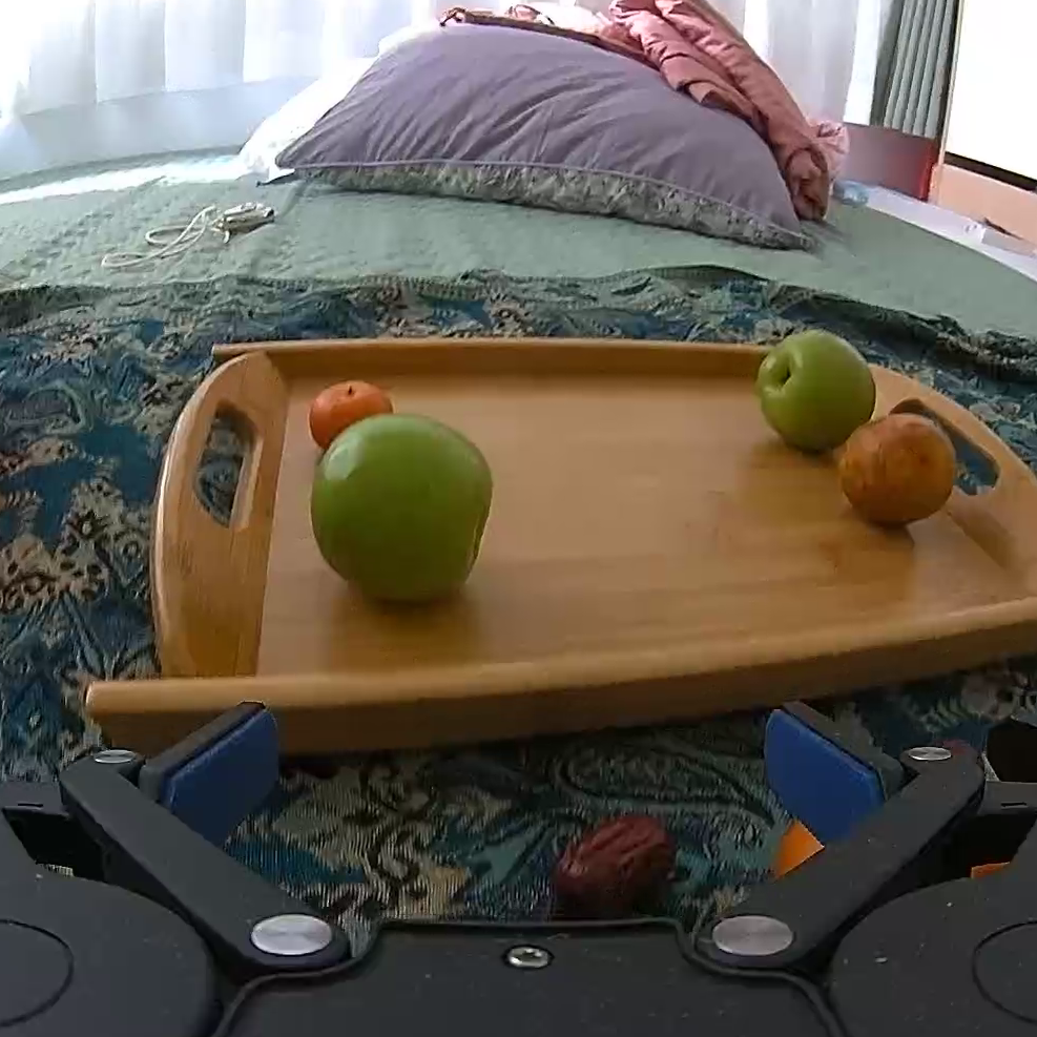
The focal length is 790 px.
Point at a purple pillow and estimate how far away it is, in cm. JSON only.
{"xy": [553, 119], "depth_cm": 87.9}
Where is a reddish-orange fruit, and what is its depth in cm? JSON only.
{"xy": [897, 469], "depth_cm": 28.7}
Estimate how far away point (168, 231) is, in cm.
73.6
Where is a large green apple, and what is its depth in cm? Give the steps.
Pixel: (402, 509)
Opposite edges: (386, 602), (413, 414)
Size in the image = sqrt((413 - 386)^2 + (602 - 414)^2) = 190 px
Real size: about 5.7 cm
Distance from the camera = focal length * real size / size in the image = 790 * 5.7 / 190 = 23.7 cm
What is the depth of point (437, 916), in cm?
16.2
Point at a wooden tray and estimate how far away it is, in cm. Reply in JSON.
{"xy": [636, 529], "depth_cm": 29.6}
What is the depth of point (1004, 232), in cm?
115.5
